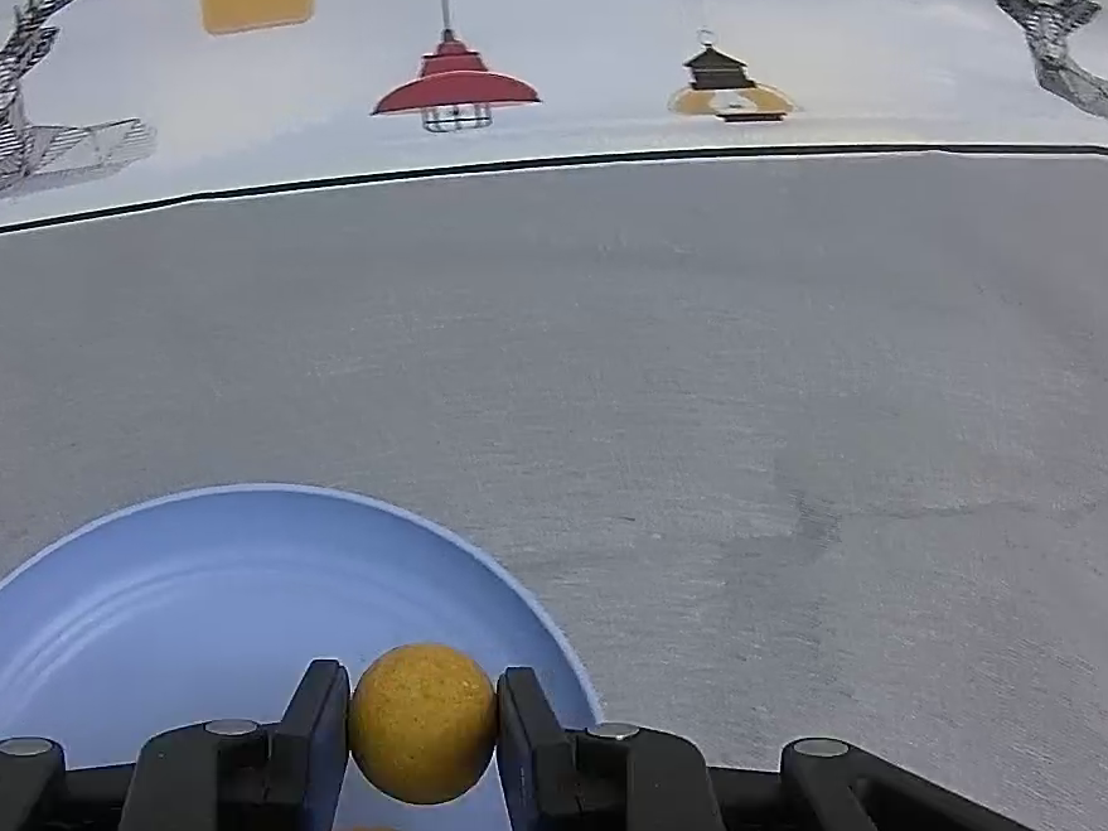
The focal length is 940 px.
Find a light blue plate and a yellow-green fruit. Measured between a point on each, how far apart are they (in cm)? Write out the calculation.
Light blue plate: pixel (192, 608), depth ~ 27.5 cm
Yellow-green fruit: pixel (422, 710), depth ~ 13.0 cm
Offset in the image plane ~ 7.0 cm
Depth offset = 27.5 - 13.0 = 14.5 cm
Straight-line distance = sqrt(offset in the image plane**2 + depth offset**2) = sqrt(7.0**2 + 14.5**2) = 16.1 cm
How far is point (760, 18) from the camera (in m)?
0.448
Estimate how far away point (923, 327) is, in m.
0.326
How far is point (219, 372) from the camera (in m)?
0.345
